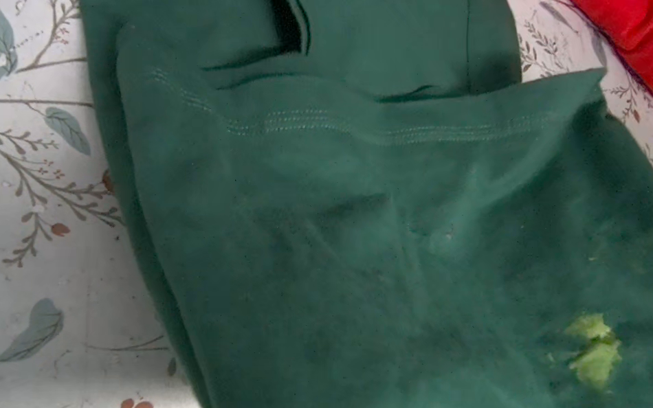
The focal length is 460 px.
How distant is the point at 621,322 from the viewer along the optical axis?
21.0 centimetres

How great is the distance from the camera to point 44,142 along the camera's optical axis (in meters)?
0.180

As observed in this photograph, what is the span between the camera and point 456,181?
0.245 m

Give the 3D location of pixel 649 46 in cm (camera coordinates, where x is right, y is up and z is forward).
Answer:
(24.4, 10.9, 40.4)

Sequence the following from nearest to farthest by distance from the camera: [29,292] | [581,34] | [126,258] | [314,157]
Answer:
[29,292]
[126,258]
[314,157]
[581,34]

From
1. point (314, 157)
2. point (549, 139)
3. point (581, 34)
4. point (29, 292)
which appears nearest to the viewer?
point (29, 292)

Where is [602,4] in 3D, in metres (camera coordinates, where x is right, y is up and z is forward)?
(0.204, 0.137, 0.396)

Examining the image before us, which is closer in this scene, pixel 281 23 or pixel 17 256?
pixel 17 256

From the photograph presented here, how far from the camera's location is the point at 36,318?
0.523 feet

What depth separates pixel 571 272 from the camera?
225mm

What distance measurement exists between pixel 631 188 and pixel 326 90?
147 millimetres

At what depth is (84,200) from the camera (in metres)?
0.181

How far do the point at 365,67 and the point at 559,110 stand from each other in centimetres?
10.9

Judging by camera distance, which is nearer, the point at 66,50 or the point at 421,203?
the point at 66,50

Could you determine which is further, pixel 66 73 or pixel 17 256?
pixel 66 73

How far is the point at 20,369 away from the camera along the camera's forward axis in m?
0.152

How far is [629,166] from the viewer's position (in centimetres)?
24.0

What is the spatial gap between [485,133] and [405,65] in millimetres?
56

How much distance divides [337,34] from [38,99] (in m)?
0.145

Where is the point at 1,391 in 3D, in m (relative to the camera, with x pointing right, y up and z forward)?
(-0.116, -0.062, 0.147)

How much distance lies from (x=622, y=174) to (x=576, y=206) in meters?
0.024

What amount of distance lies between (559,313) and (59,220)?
218 millimetres

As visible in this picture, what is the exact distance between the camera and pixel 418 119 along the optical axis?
9.91 inches
